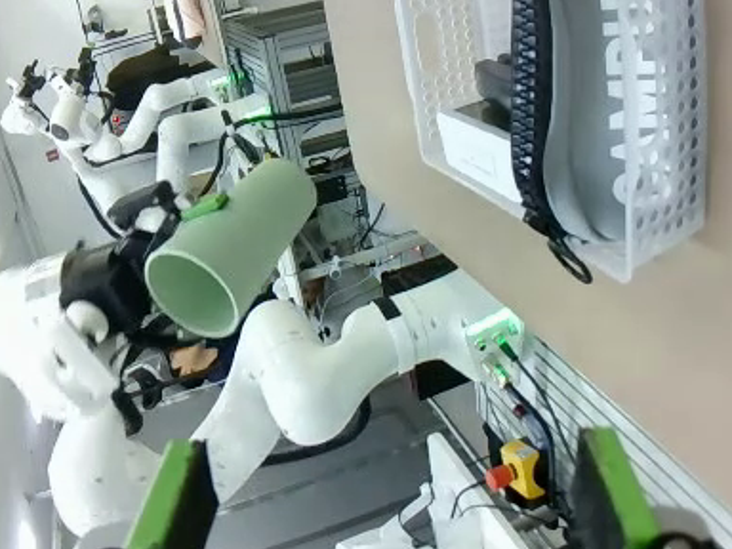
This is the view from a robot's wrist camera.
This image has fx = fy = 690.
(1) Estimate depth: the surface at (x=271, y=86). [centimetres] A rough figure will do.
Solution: 223
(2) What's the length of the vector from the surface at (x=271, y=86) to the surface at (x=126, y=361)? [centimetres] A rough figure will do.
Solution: 177
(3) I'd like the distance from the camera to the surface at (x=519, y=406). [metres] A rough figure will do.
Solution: 1.07
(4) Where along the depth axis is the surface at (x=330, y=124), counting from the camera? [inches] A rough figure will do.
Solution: 96
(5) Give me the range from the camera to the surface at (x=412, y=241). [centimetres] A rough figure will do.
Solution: 266
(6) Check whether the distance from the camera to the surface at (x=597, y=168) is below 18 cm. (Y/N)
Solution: N
